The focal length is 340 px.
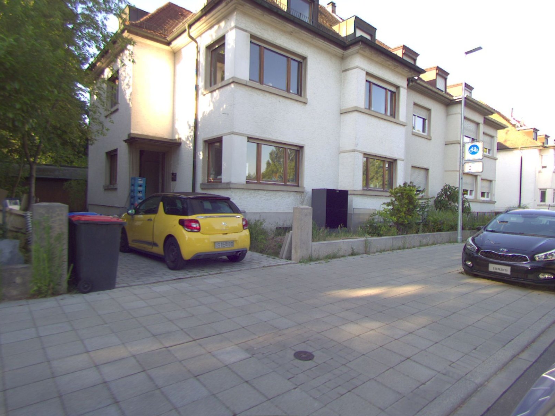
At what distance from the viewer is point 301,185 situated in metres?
12.1

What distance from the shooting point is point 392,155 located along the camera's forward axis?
14.3 m

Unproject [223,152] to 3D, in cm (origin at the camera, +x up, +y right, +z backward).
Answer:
(161, -163, -1040)

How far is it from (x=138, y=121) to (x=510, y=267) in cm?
1180

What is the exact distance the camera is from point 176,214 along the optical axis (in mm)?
6597

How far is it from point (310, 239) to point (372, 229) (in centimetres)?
378

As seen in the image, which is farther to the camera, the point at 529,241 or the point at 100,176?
the point at 100,176

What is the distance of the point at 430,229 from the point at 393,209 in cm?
373

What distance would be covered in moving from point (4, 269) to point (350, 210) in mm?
10498

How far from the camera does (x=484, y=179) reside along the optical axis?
23.3m

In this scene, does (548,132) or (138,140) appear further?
(548,132)

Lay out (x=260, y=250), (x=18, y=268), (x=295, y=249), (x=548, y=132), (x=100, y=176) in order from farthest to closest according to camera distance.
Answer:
(x=548, y=132), (x=100, y=176), (x=260, y=250), (x=295, y=249), (x=18, y=268)

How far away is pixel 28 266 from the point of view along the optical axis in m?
4.53

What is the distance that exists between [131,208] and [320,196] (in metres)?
6.01

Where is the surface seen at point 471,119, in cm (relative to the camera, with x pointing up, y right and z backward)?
(496, 1125, -1991)

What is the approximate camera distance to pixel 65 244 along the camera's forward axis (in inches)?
190

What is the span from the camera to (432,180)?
59.7 feet

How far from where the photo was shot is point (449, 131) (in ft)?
62.3

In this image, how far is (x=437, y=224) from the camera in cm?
1343

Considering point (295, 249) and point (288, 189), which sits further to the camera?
point (288, 189)

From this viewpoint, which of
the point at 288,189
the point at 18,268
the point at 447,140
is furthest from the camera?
the point at 447,140

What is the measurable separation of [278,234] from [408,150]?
31.7 ft

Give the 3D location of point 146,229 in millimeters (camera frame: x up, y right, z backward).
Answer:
(-442, -2767, -7287)
